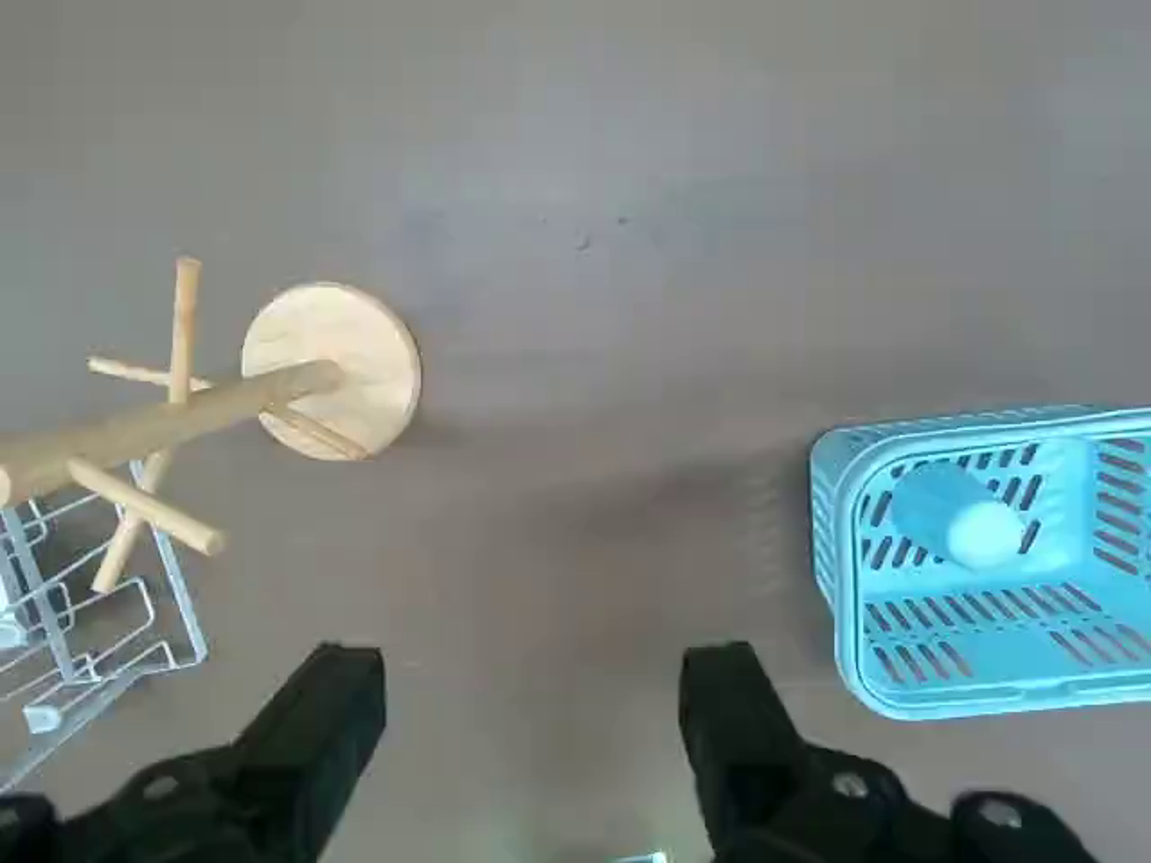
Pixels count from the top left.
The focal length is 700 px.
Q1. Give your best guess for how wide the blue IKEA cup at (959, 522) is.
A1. Around 6.4 centimeters

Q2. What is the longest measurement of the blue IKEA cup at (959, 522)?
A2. Around 10.7 centimeters

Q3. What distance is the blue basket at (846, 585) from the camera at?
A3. Around 46.8 centimeters

